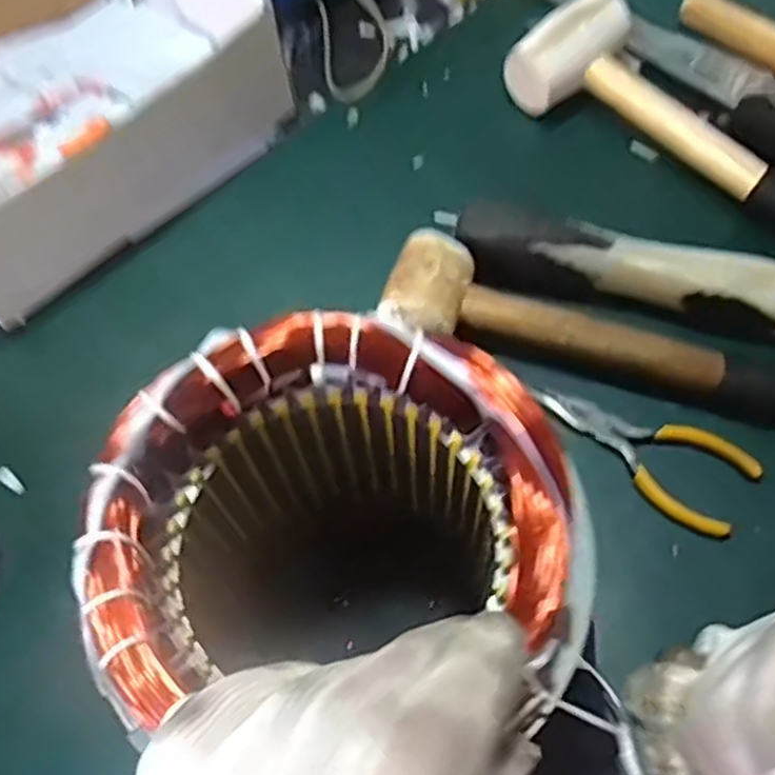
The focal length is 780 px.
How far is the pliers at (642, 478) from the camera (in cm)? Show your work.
Opposite edges: (532, 389), (731, 536)
True size across the view ~ 12.8 cm
Apparent size = sqrt((731 - 532)**2 + (536 - 389)**2) = 247 px
Depth = focal length * true size / apparent size = 780 * 12.8 / 247 = 40.4 cm
